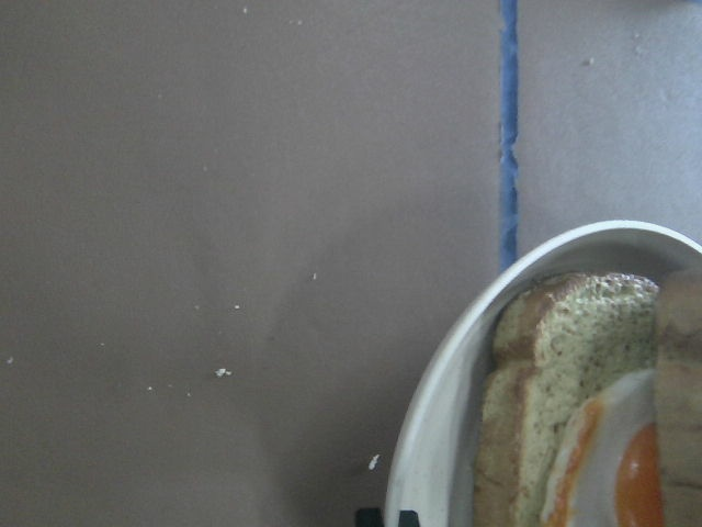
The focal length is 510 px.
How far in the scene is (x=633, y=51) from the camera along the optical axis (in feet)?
0.876

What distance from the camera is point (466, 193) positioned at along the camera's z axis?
0.747 ft

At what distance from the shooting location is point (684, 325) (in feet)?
0.555

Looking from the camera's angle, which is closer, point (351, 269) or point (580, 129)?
point (351, 269)

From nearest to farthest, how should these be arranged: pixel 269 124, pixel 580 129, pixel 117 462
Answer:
pixel 117 462
pixel 269 124
pixel 580 129

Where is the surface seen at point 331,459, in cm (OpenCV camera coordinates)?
(-0.8, 7.4, 19.7)

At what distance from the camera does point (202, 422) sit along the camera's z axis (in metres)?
0.185

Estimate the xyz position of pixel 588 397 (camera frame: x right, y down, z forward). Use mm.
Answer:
(81, 45, 175)

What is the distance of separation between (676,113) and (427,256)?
0.171 meters

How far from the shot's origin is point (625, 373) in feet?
0.591

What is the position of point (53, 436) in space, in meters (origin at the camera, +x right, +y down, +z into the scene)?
(-0.100, 0.057, 0.170)

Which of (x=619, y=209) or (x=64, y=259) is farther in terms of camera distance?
(x=619, y=209)

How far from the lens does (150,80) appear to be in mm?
189

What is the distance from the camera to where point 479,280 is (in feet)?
0.739

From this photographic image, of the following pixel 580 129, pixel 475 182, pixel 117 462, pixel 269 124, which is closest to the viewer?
pixel 117 462

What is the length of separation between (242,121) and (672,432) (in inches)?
7.38

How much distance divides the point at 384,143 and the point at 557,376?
114 millimetres

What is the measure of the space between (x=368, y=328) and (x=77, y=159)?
12.4 centimetres

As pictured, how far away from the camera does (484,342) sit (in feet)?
0.606

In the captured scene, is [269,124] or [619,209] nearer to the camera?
[269,124]

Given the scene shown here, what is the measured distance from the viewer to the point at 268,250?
198 mm

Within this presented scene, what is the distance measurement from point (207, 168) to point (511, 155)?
0.137 meters
